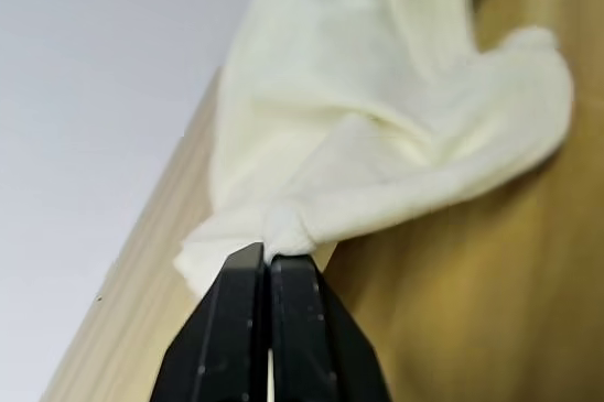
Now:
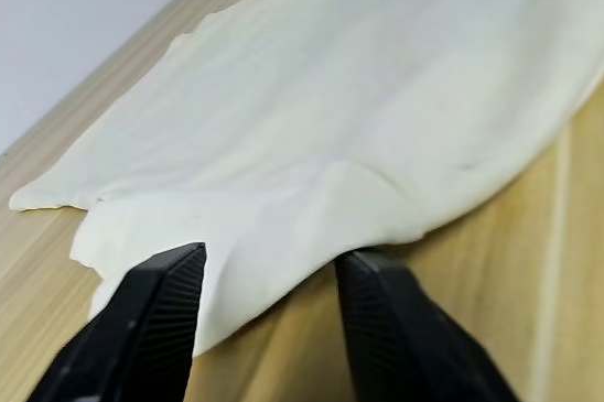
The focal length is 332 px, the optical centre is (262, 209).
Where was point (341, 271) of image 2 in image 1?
on the gripper
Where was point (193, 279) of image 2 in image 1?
on the gripper
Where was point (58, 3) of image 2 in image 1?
[165, 79]
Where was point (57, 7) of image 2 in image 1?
[165, 82]
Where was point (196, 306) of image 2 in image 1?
on the gripper
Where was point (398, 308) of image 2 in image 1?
on the gripper
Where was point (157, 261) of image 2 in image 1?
on the gripper
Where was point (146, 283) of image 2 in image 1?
on the gripper
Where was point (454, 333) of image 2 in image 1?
on the gripper
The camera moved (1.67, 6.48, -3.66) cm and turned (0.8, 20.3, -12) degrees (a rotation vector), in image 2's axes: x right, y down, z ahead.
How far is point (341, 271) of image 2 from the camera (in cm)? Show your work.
Match in image 1: it moves with the camera, so can't triangulate
Depth by eye ≈ 8.8 cm
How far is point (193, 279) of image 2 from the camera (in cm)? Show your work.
Match in image 1: it moves with the camera, so can't triangulate
Depth by eye ≈ 8.7 cm
